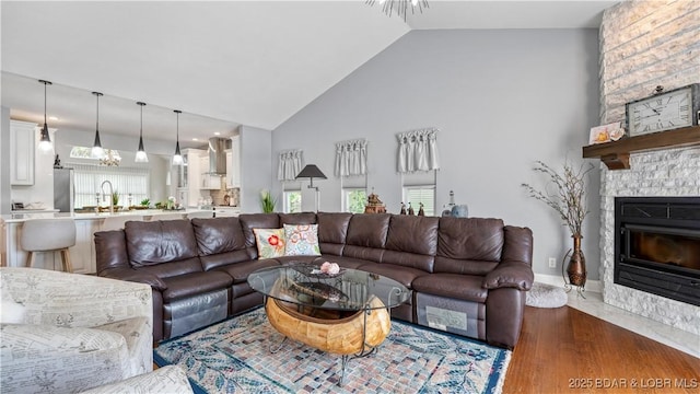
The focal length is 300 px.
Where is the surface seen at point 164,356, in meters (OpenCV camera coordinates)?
(-1.39, 1.19, 2.26)

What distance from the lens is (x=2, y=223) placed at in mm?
3578

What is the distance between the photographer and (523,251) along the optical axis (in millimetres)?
2887

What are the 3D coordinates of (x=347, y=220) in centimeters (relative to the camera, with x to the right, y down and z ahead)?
(-4, 31, 402)

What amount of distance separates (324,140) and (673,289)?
517cm

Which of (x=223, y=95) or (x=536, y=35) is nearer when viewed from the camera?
(x=536, y=35)

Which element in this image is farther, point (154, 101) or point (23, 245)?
point (154, 101)

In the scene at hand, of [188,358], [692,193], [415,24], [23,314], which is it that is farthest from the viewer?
[415,24]

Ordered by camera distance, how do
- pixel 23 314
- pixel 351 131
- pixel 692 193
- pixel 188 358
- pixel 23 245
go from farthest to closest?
pixel 351 131 → pixel 23 245 → pixel 692 193 → pixel 188 358 → pixel 23 314

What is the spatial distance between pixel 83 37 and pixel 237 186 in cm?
364

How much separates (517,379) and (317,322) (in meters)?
1.36

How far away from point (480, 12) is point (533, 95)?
4.16 feet

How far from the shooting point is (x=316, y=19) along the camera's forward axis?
4.16 m

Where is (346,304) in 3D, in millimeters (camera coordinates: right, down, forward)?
(-25, 696, 1948)

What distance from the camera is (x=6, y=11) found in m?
2.86

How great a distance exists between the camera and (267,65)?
4770 mm

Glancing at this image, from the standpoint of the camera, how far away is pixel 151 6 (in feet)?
10.6

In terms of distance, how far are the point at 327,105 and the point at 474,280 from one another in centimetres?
445

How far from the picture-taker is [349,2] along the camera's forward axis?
13.1ft

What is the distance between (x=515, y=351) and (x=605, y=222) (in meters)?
2.12

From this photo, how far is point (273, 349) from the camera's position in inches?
90.7

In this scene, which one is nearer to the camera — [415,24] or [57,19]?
[57,19]

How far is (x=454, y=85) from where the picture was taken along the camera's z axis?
14.8ft
